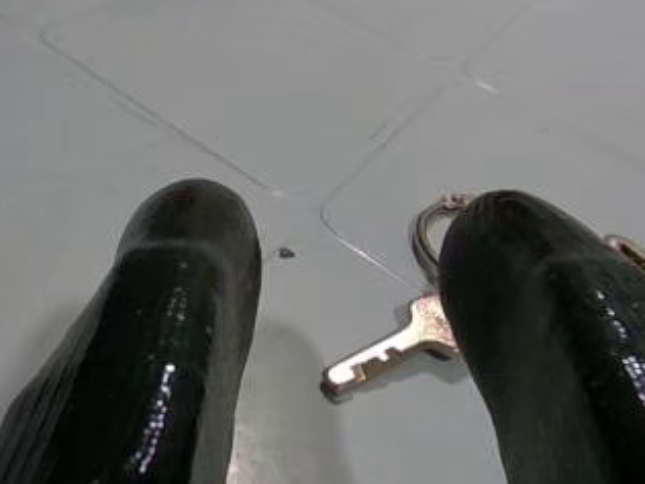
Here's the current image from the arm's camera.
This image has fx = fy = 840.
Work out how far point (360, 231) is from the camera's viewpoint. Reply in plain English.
From where the picture was taken, point (360, 231) is about 20.5 cm away.

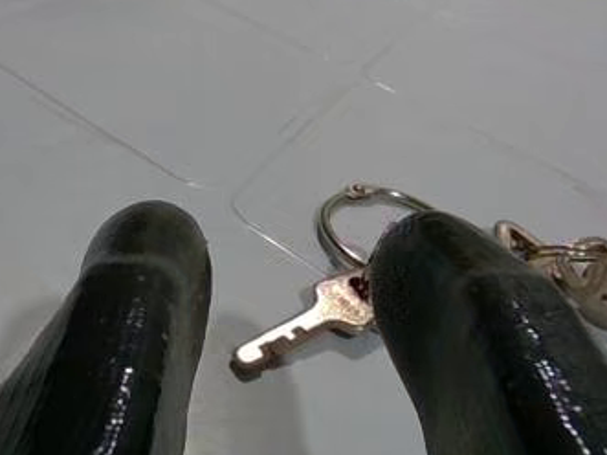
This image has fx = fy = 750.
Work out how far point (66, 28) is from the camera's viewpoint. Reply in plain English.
From where the picture was taken, point (66, 28) is about 26.1 cm away.

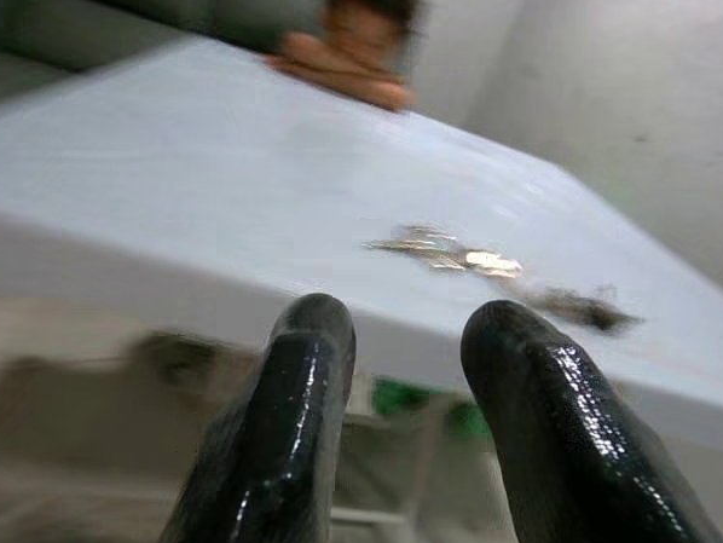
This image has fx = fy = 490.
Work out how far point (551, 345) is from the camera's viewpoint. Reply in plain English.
From where the picture was taken, point (551, 345) is about 7.6 cm away.

